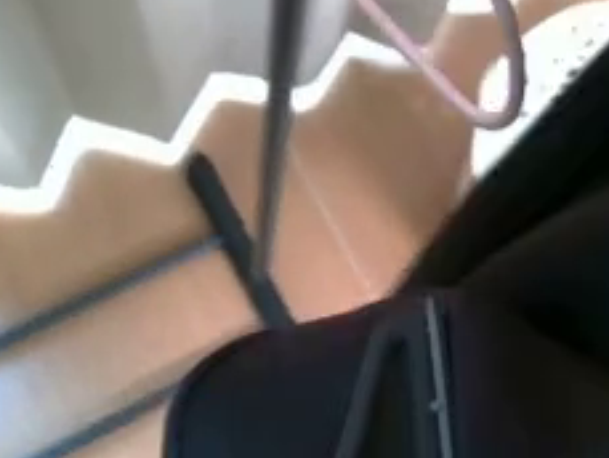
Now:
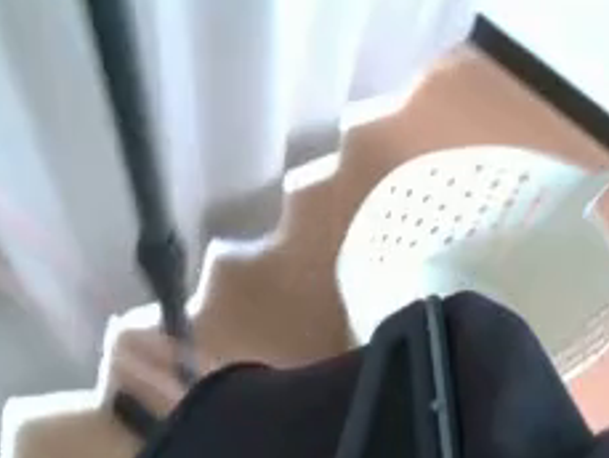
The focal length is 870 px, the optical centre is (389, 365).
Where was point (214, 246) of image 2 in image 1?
[351, 40]
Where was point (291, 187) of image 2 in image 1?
[455, 8]
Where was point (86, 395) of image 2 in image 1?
[160, 147]
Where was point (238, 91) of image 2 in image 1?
out of view
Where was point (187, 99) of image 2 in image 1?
out of view
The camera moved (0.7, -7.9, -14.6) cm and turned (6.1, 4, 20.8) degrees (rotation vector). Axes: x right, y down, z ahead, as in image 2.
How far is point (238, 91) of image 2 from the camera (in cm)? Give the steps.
Match in image 1: out of view, so can't triangulate
Estimated depth ≈ 106.7 cm
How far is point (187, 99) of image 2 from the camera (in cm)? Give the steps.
Match in image 1: out of view, so can't triangulate
Estimated depth ≈ 103.4 cm
